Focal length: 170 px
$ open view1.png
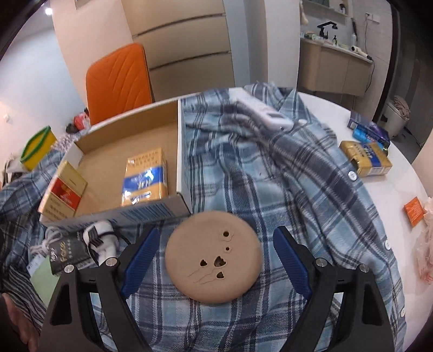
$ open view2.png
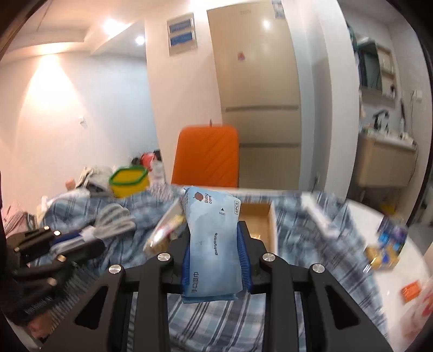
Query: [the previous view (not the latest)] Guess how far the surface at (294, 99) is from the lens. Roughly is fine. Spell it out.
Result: two hundred thirty-eight millimetres
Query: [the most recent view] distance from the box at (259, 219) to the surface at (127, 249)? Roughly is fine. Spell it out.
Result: three hundred sixteen millimetres
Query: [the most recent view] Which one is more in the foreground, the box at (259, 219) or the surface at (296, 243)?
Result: the surface at (296, 243)
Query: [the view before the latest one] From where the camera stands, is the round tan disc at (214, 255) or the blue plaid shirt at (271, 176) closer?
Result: the round tan disc
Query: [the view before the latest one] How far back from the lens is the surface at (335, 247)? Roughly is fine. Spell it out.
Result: one hundred eight millimetres
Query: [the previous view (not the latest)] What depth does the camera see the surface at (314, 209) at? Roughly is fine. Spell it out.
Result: one hundred thirty-three millimetres
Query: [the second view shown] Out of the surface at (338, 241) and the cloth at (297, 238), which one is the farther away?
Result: the cloth at (297, 238)
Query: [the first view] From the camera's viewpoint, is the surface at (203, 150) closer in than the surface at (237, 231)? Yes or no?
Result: no
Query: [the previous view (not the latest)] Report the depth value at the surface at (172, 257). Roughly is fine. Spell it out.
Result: one hundred twenty-one millimetres
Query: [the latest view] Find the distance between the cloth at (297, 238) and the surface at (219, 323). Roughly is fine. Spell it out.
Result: two hundred eighteen millimetres
